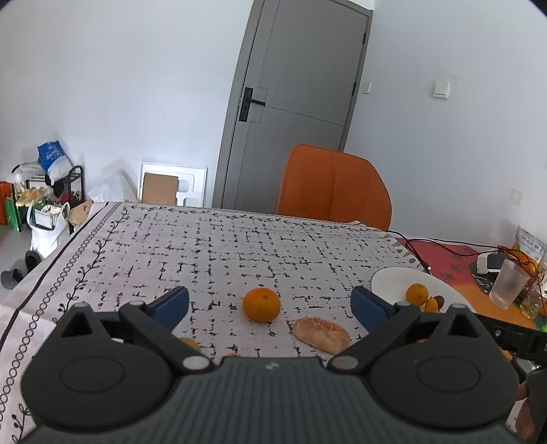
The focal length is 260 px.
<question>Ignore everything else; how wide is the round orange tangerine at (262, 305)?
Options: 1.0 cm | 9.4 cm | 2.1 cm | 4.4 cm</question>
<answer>4.4 cm</answer>
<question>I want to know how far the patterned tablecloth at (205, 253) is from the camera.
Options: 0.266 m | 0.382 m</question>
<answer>0.382 m</answer>
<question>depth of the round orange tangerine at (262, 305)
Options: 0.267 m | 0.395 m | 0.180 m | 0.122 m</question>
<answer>0.267 m</answer>
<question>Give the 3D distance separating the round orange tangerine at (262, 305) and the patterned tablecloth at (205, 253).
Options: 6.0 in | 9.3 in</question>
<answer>6.0 in</answer>
